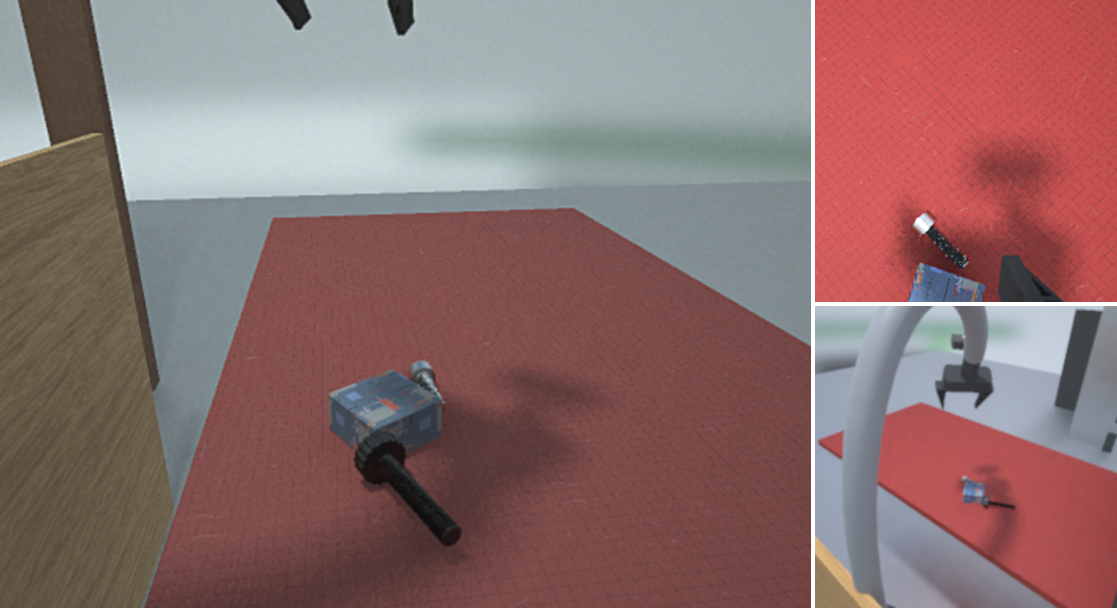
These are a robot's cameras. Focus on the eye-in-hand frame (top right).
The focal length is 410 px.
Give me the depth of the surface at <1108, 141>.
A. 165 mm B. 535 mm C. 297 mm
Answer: B
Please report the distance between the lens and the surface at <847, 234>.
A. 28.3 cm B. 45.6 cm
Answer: B
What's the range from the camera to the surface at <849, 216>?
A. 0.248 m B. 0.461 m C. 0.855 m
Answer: B
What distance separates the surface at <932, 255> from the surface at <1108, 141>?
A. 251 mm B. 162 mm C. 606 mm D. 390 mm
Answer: A
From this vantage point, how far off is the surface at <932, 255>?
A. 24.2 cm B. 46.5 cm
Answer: B
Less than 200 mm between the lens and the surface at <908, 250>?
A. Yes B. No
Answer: B
